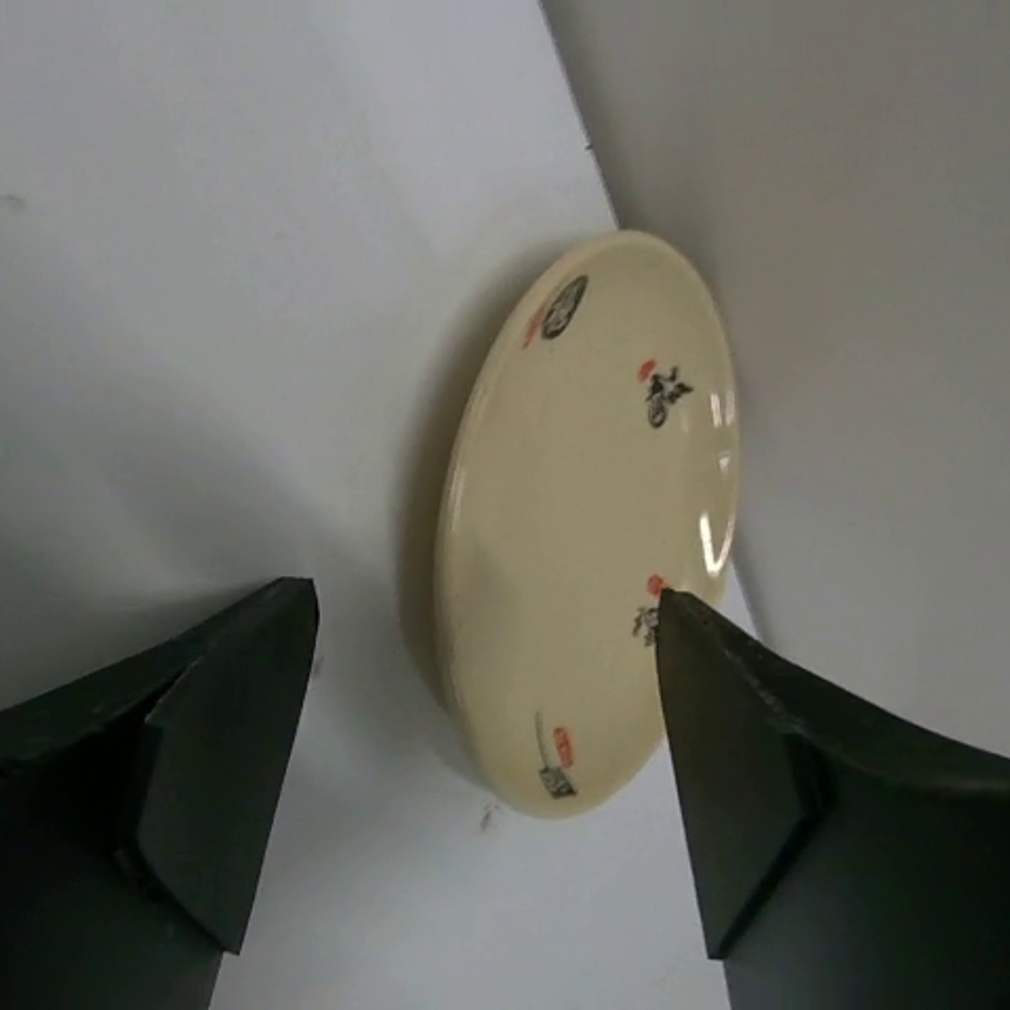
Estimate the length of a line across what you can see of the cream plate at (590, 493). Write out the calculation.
Physical span ~ 14.5 cm
Edge pixels: (545, 816), (628, 232)
Apparent span = sqrt((628 - 545)**2 + (816 - 232)**2) = 590 px
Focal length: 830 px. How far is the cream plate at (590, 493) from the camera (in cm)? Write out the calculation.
Distance from the camera = focal length * physical span / apparent span = 830 * 14.5 / 590 = 20.4 cm
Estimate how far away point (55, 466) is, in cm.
11.4
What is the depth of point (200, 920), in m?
0.10
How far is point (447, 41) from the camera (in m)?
0.17
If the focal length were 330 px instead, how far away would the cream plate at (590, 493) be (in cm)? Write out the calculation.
Distance from the camera = focal length * physical span / apparent span = 330 * 14.5 / 590 = 8.1 cm
